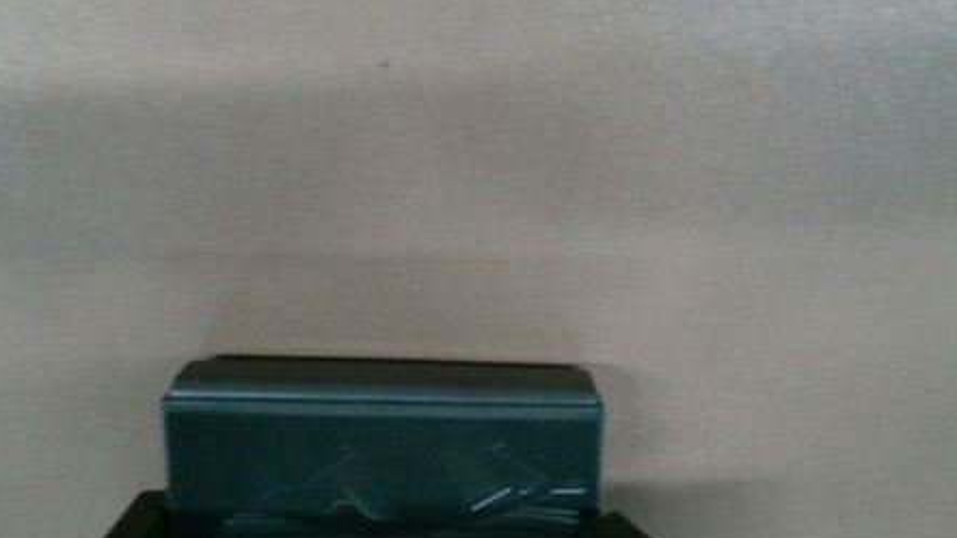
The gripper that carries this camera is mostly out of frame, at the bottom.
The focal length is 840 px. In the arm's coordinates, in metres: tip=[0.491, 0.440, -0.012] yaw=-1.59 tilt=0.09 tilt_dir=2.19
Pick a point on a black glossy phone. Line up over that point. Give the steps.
Black glossy phone: at (376, 530)
Going straight down, the gripper lands at: (390, 512)
Offset right in the image ≈ 0.002 m
Offset up in the image ≈ 0.013 m (measured in the arm's xy plane; from this camera angle, the point appears below the landing spot)
Image right, in the arm's axes = (cos(yaw), sin(yaw)) = (cos(-1.59), sin(-1.59)) = (-0.019, -1.000)
Image up, in the arm's axes = (-sin(yaw), cos(yaw)) = (1.000, -0.019)
Move = offset right × image right + offset up × image up = 0.002 × (-0.019, -1.000) + 0.013 × (1.000, -0.019) = (0.013, -0.002) m
Goal = tip + move = (0.491, 0.440) + (0.013, -0.002) = (0.504, 0.438) m
Length of the move = √(0.013² + (-0.002)²) = 0.013 m
Lined up before moving (within 0.02 m)? 0.013 < 0.02, so yes
